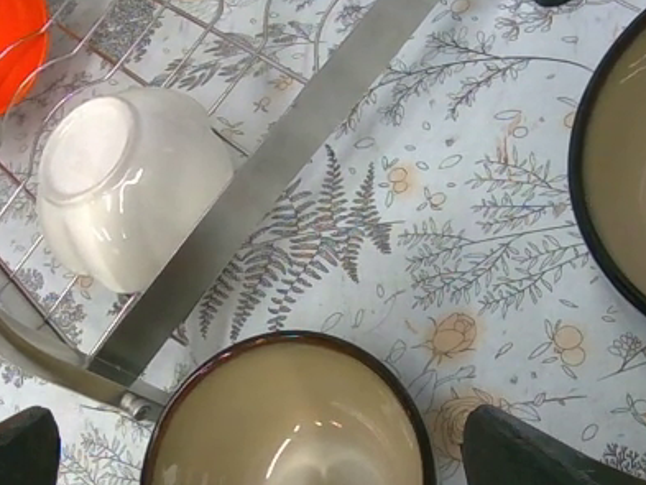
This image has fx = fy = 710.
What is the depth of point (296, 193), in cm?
35.4
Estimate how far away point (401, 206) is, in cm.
32.6
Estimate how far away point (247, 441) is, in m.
0.293
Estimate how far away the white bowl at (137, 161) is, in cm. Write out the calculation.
Actual span ≈ 9.0 cm
Edges: (61, 260), (186, 97)
Apparent span = √((186 − 61)² + (260 − 97)²) = 205 px
Depth = focal length × actual span ÷ apparent span = 710 × 9.0 ÷ 205 = 31.2 cm
